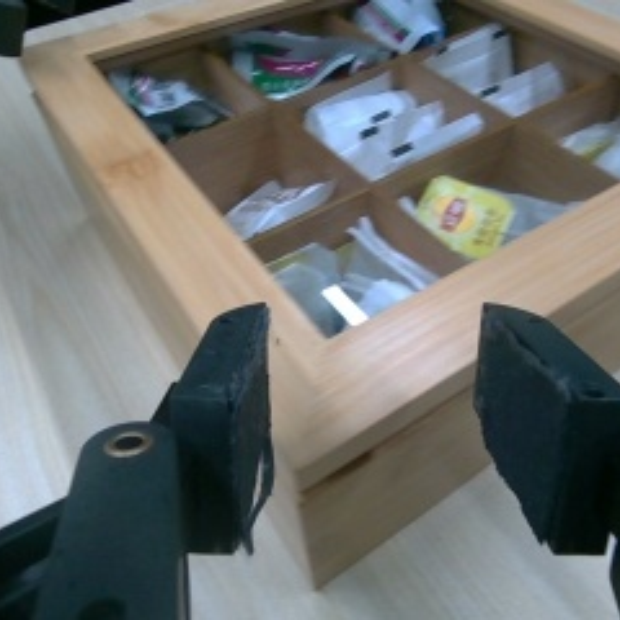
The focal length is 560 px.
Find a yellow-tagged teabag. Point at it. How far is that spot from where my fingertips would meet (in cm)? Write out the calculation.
Where the fingertips would meet: at (368, 341), depth ~ 11.2 cm
Yellow-tagged teabag: at (463, 213), depth ~ 20.2 cm
Ahead = object depth - fingertip depth = 20.2 - 11.2 = 9.0 cm
Right of the fingertips ~ 4.1 cm
Down from the fingertips ~ -4.1 cm
Straight-line distance = sqrt(ahead**2 + right**2 + down**2) = sqrt(9.0**2 + 4.1**2 + (-4.1)**2) = 10.7 cm
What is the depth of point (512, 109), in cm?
25.3
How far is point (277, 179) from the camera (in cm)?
25.4
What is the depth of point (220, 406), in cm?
6.9
